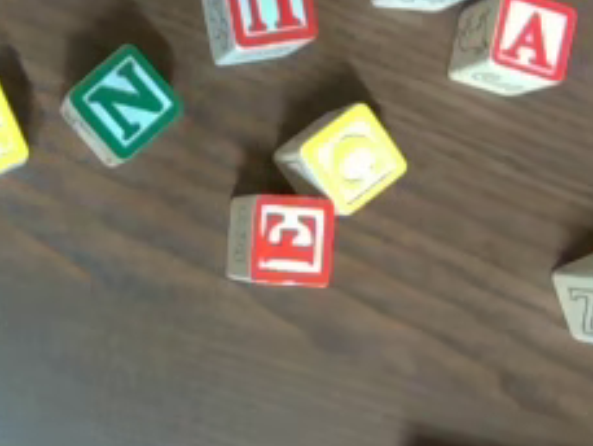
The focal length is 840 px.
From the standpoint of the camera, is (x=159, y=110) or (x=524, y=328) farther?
(x=524, y=328)

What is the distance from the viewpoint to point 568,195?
1.215 feet

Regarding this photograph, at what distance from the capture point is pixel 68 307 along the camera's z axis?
0.982 feet

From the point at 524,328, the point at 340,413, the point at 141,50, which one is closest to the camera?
the point at 141,50

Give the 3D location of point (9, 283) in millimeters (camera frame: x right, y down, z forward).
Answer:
(-104, 22, 292)

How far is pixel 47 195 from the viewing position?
11.70 inches

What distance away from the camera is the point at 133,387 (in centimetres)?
30.8

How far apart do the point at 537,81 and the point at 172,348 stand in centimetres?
16.7

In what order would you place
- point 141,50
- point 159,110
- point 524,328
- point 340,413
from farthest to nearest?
point 524,328, point 340,413, point 141,50, point 159,110

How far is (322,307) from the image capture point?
334mm

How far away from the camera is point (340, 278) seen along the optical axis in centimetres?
33.6

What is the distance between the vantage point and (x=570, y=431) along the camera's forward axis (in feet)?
1.212

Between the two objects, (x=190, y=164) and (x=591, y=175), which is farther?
(x=591, y=175)

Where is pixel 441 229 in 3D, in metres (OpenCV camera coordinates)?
(0.054, 0.003, 0.351)

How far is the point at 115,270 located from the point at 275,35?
0.334 ft

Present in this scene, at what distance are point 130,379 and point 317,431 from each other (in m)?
0.075

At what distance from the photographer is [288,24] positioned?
29.8 cm

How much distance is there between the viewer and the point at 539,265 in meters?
0.366

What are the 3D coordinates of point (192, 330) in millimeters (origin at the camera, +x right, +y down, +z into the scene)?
(-39, 40, 316)

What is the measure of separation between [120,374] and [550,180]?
0.189 m

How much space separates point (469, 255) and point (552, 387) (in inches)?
2.50

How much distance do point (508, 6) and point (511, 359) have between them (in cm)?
13.6

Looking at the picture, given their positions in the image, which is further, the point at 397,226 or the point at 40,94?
the point at 397,226
